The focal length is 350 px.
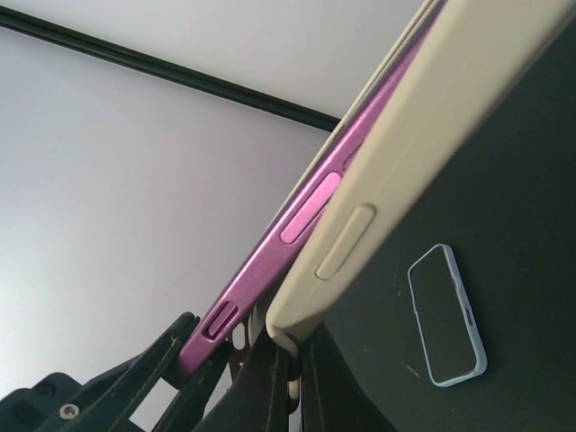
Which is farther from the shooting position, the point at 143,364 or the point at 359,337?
the point at 359,337

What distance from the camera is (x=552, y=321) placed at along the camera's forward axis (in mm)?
290

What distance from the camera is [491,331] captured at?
34.2 cm

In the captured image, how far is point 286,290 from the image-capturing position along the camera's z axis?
7.4cm

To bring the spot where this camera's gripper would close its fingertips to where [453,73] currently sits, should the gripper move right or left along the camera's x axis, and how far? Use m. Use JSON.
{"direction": "right", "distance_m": 0.022}

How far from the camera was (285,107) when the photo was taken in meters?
0.831

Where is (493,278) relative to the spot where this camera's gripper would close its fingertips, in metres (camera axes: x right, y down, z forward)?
(0.210, 0.029, 0.260)

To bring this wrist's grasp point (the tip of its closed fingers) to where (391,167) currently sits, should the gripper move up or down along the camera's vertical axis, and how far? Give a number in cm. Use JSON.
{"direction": "up", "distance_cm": 4.1}

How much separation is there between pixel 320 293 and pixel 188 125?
0.777 metres

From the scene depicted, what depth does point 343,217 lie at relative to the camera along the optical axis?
0.064 m

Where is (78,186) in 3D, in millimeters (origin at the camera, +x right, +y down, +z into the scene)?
(-421, -62, 715)

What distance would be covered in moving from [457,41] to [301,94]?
787mm

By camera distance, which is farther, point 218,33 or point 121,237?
point 121,237

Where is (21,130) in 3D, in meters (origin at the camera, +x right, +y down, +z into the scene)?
(-0.534, -0.175, 0.706)

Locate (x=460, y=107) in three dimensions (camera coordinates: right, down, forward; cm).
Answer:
(2.6, -1.6, 5.2)

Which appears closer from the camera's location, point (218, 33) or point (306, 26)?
point (306, 26)

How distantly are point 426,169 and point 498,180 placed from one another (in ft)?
1.267

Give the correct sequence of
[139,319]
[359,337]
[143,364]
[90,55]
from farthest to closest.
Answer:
[90,55] > [139,319] > [359,337] > [143,364]

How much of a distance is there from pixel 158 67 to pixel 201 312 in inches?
21.28

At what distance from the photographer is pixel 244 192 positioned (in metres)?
0.789

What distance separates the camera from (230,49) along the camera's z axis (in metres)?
0.698

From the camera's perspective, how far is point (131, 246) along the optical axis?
0.720m

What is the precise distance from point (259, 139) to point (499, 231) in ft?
1.871

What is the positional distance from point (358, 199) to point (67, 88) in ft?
2.845

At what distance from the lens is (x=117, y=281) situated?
0.704 m

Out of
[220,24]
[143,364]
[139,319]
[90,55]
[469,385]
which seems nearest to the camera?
[143,364]

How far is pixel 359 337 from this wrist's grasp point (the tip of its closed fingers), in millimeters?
523
